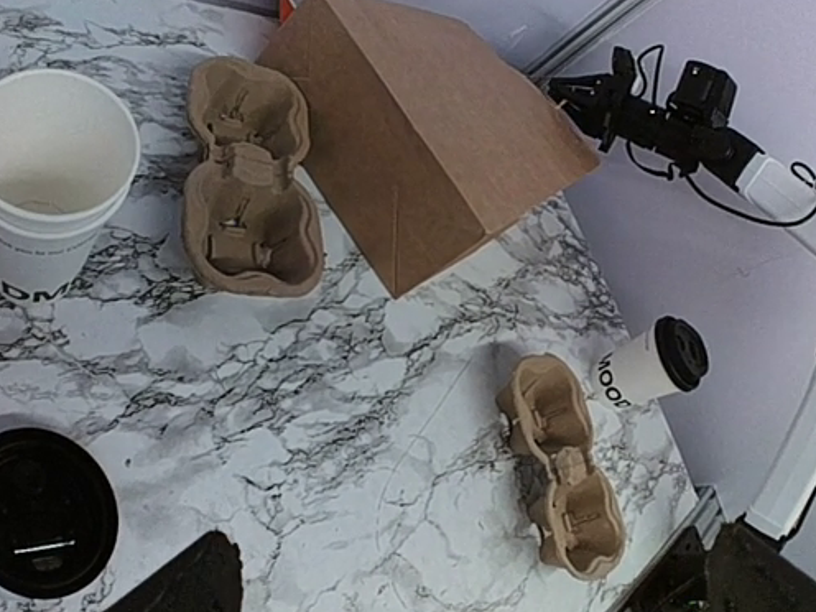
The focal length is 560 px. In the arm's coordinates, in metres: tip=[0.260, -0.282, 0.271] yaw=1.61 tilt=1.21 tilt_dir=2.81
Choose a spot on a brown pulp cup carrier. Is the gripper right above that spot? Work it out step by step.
Brown pulp cup carrier: pixel (250, 217)
Where the gripper would land: (156, 578)
Offset right in the picture ~ 0.005 m
Offset up in the picture ~ 0.262 m
Picture right, in the arm's axes = (cos(yaw), sin(yaw)) = (cos(1.61), sin(1.61)) = (-0.039, 0.999)
Picture up, in the arm's axes = (-sin(yaw), cos(yaw)) = (-0.999, -0.039)
Move = offset right * picture right + offset up * picture up = 0.005 * (-0.039, 0.999) + 0.262 * (-0.999, -0.039) = (-0.262, -0.005) m
New position = tip + move = (0.260, -0.282) + (-0.262, -0.005) = (-0.002, -0.287) m
Distance to move = sqrt((-0.262)**2 + (-0.005)**2) = 0.262 m
Lined up (within 0.02 m)? 0.262 >= 0.02, so no
